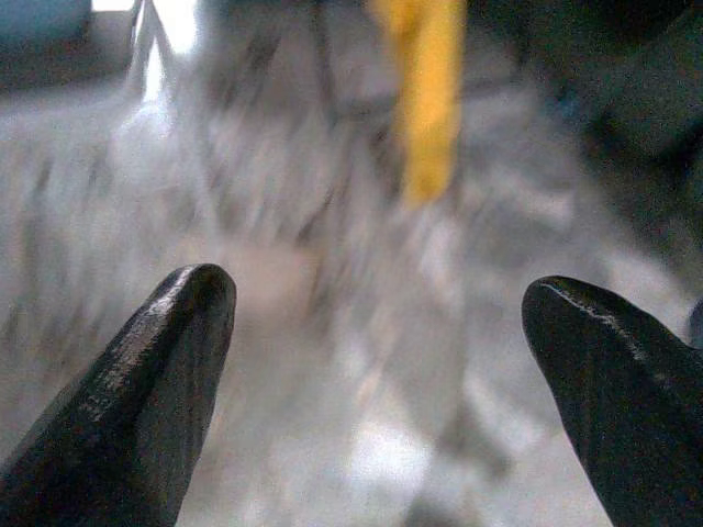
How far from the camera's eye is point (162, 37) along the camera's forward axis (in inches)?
28.71

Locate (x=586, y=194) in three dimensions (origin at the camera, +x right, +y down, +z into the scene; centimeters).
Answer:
(50.9, -15.5, 97.0)

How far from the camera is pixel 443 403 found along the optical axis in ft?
2.418

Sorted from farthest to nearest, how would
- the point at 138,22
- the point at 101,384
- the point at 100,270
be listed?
the point at 100,270 → the point at 138,22 → the point at 101,384

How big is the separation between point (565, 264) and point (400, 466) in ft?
1.649

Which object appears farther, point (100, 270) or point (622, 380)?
point (100, 270)

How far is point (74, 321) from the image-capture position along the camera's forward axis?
80.9cm

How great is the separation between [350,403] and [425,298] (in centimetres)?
24.0

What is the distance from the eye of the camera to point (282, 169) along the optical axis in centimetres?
98.8

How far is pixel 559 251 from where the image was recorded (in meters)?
0.887

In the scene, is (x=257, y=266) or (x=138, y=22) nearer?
(x=138, y=22)

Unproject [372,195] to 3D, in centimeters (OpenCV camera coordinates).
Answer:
(3.9, -14.9, 95.7)

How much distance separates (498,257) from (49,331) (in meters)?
0.854

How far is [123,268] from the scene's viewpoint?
0.853m

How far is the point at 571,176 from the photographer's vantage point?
1.001 m

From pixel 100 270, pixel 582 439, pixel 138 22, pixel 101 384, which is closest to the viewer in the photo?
pixel 101 384

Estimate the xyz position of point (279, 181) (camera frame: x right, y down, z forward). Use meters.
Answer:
(-0.164, -0.182, 0.968)

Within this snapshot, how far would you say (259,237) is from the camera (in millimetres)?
891

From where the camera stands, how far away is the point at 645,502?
6.6 centimetres

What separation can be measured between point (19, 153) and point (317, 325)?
811mm

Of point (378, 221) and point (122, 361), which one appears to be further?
point (378, 221)

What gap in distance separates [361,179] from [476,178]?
0.840ft

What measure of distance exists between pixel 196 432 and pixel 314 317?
0.742 metres
